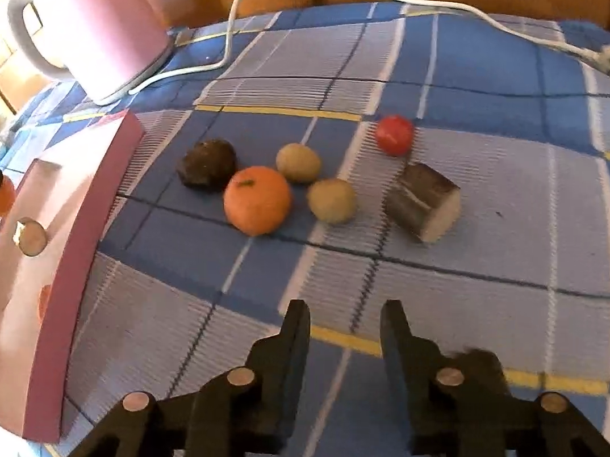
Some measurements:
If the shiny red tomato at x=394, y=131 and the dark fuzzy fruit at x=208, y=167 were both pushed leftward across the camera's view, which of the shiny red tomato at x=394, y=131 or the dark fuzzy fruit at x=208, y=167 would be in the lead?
the dark fuzzy fruit
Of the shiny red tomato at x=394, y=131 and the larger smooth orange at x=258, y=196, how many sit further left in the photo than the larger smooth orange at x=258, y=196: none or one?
none
